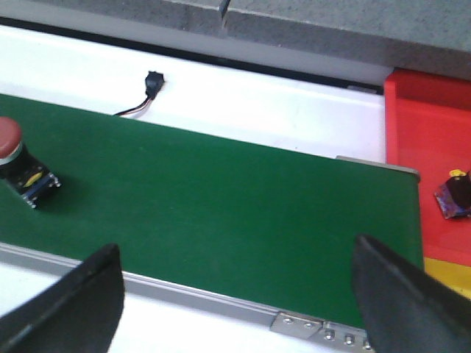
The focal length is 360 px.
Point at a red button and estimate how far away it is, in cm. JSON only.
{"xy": [13, 141], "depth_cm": 26.4}
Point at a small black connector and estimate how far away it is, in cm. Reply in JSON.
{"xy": [154, 80], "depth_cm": 47.2}
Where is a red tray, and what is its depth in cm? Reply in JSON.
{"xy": [427, 106], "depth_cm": 47.4}
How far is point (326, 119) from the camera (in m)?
0.459
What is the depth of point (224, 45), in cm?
48.6
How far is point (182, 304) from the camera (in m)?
0.323
